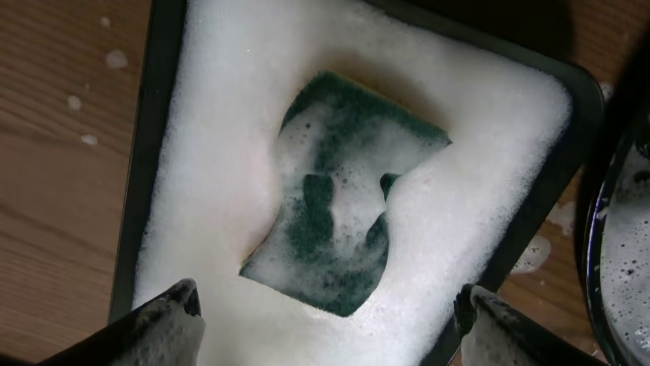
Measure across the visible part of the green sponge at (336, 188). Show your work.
Physical span ≈ 11.9 cm
Edges: (283, 293), (383, 98)
Span in the image = √((383 - 283)² + (293 - 98)²) = 219 px
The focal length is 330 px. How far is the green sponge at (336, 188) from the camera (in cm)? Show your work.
Depth = focal length · physical span / span in the image = 330 · 11.9 / 219 = 17.9 cm
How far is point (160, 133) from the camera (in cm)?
18.0
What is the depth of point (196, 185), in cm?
18.5
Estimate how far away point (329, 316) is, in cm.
21.0
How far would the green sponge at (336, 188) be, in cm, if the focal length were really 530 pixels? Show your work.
Depth = focal length · physical span / span in the image = 530 · 11.9 / 219 = 28.8 cm
